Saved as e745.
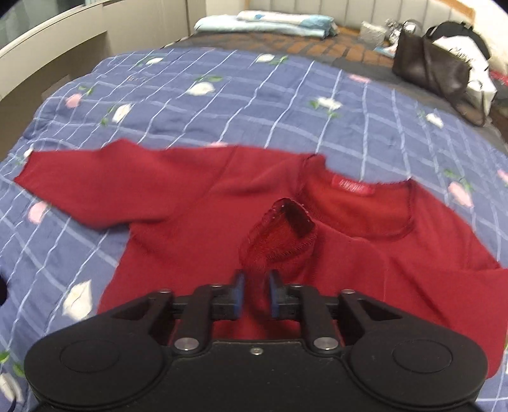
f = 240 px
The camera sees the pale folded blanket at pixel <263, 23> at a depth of 82.3 cm.
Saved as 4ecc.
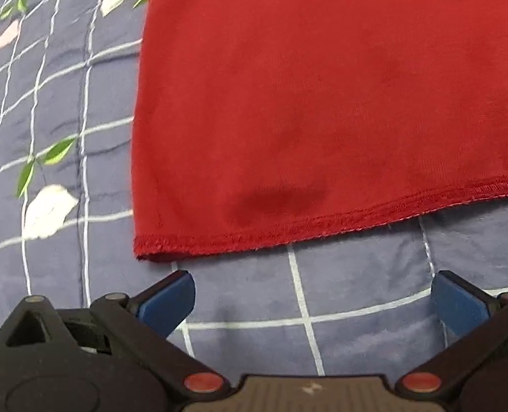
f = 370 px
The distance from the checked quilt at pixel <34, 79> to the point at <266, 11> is 23.7 cm.
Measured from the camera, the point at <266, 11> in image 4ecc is 21.1 cm away.
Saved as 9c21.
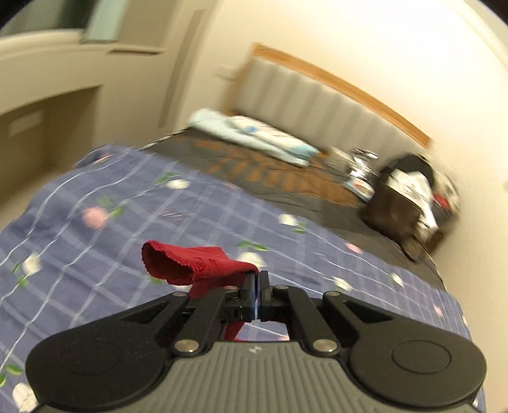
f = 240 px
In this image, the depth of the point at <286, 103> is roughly 141.3 cm.
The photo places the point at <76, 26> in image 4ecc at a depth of 29.1 cm.
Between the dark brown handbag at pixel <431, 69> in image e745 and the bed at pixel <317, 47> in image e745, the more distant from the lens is the bed.
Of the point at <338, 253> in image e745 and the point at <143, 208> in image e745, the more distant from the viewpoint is the point at <143, 208> in image e745.
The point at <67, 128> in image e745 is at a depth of 36.9 cm.
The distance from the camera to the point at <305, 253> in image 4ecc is 18.8 cm.
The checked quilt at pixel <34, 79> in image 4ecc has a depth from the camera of 29.7 cm.
